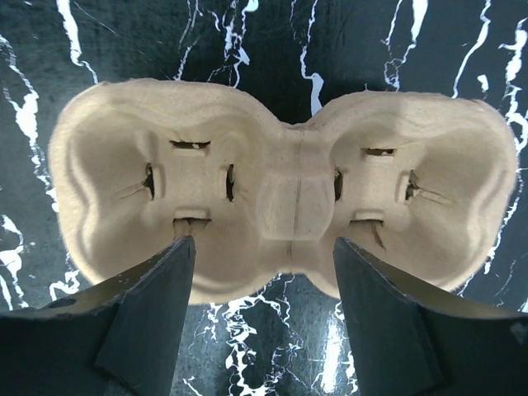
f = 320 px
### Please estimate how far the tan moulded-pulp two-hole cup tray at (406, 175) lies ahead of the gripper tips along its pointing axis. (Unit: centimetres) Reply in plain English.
Something like 5.4 cm.

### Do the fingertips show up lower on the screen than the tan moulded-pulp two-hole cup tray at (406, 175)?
Yes.

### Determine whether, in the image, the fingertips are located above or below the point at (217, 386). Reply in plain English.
The fingertips appear above the point at (217, 386) in the image.

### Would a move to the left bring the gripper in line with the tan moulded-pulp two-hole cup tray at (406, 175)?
No.

